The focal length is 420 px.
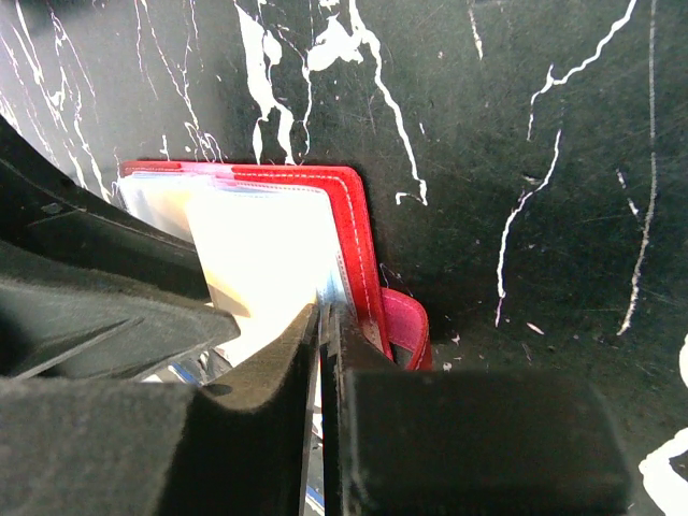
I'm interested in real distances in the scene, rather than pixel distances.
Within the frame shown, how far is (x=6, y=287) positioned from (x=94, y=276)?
0.024 metres

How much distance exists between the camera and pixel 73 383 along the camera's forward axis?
33 mm

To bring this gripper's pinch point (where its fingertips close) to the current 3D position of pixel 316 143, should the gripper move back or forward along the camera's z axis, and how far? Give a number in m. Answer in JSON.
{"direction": "back", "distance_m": 0.021}

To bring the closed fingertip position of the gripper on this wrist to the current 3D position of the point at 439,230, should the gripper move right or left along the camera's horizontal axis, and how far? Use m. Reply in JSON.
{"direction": "right", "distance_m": 0.033}

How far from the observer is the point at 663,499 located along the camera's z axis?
0.349 feet

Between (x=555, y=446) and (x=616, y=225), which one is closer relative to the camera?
(x=555, y=446)

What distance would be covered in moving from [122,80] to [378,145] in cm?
14.2

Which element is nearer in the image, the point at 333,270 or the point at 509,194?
the point at 509,194

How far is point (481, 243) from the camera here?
107mm

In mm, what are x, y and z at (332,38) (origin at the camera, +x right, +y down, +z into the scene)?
(-3, -58, 108)

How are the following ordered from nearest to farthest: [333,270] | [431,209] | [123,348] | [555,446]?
[555,446] → [431,209] → [333,270] → [123,348]

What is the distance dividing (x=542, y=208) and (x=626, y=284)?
24 mm

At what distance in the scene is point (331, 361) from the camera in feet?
0.300

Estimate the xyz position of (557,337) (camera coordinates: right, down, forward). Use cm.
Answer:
(5.3, 1.9, 10.5)

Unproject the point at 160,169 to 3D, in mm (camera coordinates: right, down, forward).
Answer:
(-84, -42, 193)

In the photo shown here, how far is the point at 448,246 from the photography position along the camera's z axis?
0.114m

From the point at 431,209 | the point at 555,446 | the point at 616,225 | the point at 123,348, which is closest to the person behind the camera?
the point at 555,446

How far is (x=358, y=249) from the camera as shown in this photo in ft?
0.425

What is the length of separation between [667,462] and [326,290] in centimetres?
10.2

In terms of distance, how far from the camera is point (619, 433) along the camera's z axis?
106 millimetres

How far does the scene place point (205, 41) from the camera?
0.140 meters

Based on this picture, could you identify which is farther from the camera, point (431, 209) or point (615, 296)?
point (431, 209)

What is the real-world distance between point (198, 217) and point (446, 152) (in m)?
0.106

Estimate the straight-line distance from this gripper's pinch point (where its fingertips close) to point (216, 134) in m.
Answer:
0.078

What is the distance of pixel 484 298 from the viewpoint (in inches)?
4.50

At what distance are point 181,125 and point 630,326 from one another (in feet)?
0.556

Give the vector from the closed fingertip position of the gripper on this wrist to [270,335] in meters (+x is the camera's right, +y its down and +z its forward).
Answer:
(-0.023, 0.014, 0.026)
